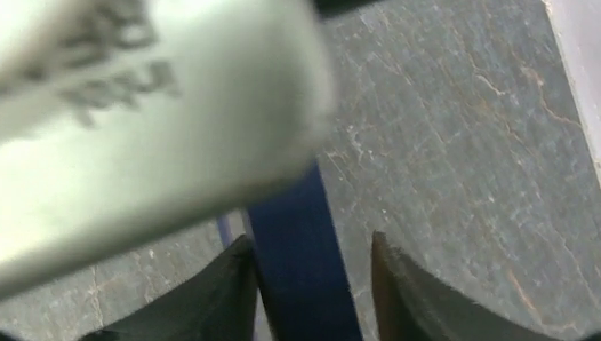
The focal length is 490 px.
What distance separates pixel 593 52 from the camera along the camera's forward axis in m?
0.576

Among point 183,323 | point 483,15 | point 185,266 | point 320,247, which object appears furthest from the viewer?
point 483,15

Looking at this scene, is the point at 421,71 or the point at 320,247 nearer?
the point at 320,247

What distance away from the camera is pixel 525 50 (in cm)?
57.4

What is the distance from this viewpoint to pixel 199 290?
9.7 centimetres

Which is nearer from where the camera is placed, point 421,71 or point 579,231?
point 421,71

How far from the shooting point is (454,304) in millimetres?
86

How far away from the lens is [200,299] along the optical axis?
3.64 inches

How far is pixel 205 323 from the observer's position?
0.256 ft

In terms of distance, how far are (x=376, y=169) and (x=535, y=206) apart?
202 millimetres

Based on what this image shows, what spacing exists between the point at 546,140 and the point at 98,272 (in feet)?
1.624

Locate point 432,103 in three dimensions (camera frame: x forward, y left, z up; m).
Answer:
(0.525, -0.141, 0.071)

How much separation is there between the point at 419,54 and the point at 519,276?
0.265 meters

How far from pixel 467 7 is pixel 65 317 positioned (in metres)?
0.509

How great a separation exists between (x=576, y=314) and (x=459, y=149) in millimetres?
236

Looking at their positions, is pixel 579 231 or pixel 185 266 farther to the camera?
pixel 579 231

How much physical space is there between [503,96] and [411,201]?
0.174 meters

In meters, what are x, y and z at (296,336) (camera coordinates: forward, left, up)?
(0.115, 0.001, -0.039)

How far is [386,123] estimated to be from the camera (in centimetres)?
50.5

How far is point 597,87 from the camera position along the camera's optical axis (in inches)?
22.95

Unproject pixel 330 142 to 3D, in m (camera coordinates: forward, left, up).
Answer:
(0.482, -0.030, 0.027)

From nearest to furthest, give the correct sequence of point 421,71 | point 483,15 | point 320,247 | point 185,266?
point 320,247 < point 185,266 < point 421,71 < point 483,15

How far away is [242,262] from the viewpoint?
0.114m
